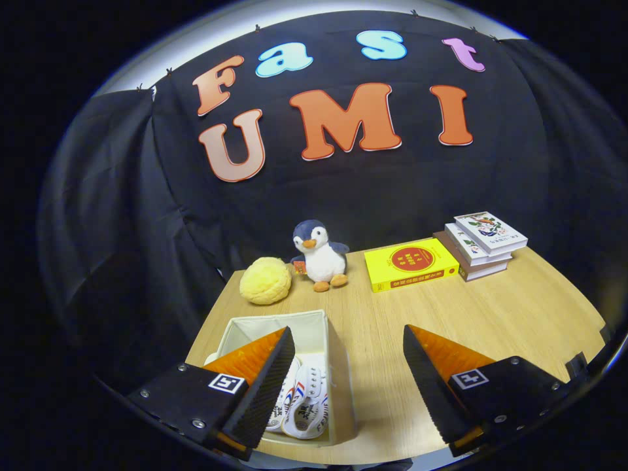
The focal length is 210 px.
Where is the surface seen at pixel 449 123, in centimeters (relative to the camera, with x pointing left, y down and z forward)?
(-47.5, -49.0, 56.8)

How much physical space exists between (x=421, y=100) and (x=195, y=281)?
1.365m

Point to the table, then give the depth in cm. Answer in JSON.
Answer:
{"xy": [509, 314], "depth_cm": 30.8}

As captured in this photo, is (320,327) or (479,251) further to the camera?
(479,251)

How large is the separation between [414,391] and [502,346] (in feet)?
0.710

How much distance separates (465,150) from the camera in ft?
1.994

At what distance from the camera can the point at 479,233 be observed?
0.508m

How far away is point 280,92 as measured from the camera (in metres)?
0.614

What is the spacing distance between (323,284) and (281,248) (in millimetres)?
403

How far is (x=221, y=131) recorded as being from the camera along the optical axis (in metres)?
0.721

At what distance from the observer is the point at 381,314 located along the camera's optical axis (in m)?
0.474

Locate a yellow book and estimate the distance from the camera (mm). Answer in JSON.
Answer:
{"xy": [411, 263], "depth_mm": 566}

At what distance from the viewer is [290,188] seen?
2.661ft

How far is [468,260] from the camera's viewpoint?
0.487 metres

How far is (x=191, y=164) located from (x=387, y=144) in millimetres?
838

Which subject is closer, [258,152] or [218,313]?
[218,313]

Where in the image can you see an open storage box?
[319, 327]

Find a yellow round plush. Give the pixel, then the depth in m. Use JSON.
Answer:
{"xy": [265, 280], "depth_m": 0.594}

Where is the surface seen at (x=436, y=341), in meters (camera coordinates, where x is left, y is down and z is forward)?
(-0.070, 0.073, 0.098)

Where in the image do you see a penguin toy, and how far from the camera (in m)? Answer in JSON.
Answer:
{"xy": [320, 254], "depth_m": 0.611}

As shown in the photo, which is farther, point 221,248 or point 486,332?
point 221,248

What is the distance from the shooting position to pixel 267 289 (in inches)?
23.33
